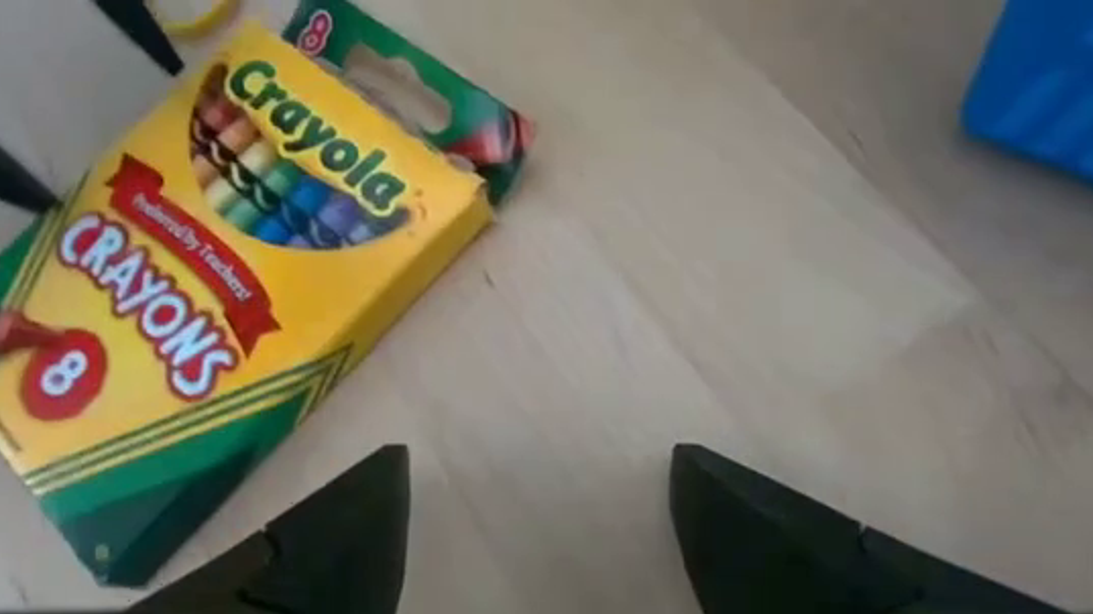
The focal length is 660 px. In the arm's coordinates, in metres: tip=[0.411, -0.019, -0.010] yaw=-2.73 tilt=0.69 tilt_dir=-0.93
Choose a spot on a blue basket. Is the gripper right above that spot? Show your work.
Blue basket: pixel (1051, 104)
Where the gripper would land: (552, 479)
Error right in the image ~ 0.078 m
Error up in the image ~ 0.053 m
Image right, in the arm's axes = (cos(yaw), sin(yaw)) = (cos(-2.73), sin(-2.73)) = (-0.916, -0.400)
Image up, in the arm's axes = (-sin(yaw), cos(yaw)) = (0.400, -0.916)
Move = error right * image right + error up * image up = 0.078 * (-0.916, -0.400) + 0.053 * (0.400, -0.916) = (-0.050, -0.080) m
New position = tip + move = (0.411, -0.019) + (-0.050, -0.080) = (0.361, -0.099) m
Distance to move = sqrt((-0.050)**2 + (-0.080)**2) = 0.094 m
Lined up (within 0.02 m)? 0.094 >= 0.02, so no
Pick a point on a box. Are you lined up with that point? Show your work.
Box: pixel (255, 230)
Where the gripper would land: (552, 479)
Error right in the image ~ -0.055 m
Error up in the image ~ 0.047 m
Image right, in the arm's axes = (cos(yaw), sin(yaw)) = (cos(-2.73), sin(-2.73)) = (-0.916, -0.400)
Image up, in the arm's axes = (-sin(yaw), cos(yaw)) = (0.400, -0.916)
Move = error right * image right + error up * image up = -0.055 * (-0.916, -0.400) + 0.047 * (0.400, -0.916) = (0.069, -0.021) m
New position = tip + move = (0.411, -0.019) + (0.069, -0.021) = (0.480, -0.040) m
Distance to move = sqrt(0.069**2 + (-0.021)**2) = 0.072 m
Lined up (within 0.02 m)? 0.072 >= 0.02, so no
